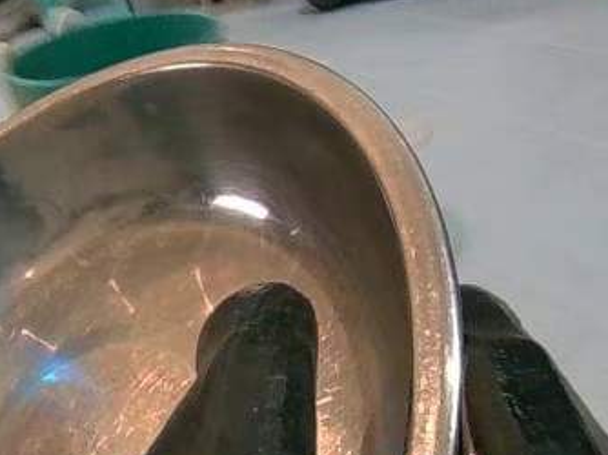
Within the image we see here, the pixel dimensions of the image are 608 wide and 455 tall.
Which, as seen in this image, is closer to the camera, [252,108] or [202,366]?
[202,366]

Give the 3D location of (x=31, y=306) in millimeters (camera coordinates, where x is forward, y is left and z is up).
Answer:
(175, 65, -19)

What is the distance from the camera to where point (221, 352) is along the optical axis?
7.9 centimetres

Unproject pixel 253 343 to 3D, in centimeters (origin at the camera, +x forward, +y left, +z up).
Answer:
(7.7, 0.5, -1.2)

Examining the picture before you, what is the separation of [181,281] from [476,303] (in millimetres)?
85

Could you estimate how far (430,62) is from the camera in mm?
454

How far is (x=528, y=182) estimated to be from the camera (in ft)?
1.022

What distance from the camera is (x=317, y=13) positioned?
0.593 meters

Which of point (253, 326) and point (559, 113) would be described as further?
point (559, 113)

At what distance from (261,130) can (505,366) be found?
76 mm

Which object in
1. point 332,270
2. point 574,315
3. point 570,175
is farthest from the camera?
point 570,175

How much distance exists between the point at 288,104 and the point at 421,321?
0.192ft

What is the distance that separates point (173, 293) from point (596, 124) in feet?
0.852

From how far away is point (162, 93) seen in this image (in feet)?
0.485

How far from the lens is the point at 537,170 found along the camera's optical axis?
1.048 feet

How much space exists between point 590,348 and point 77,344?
148 mm

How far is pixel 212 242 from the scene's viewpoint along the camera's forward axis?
0.518 ft

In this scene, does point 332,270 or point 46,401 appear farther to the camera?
point 46,401

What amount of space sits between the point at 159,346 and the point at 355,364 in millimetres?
52

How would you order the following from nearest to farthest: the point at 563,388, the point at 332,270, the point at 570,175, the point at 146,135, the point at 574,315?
the point at 563,388 < the point at 332,270 < the point at 146,135 < the point at 574,315 < the point at 570,175

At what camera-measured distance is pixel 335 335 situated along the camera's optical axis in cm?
12.4

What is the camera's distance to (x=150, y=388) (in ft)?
0.484

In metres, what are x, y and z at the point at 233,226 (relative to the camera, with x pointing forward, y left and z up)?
(0.156, 0.015, 0.000)
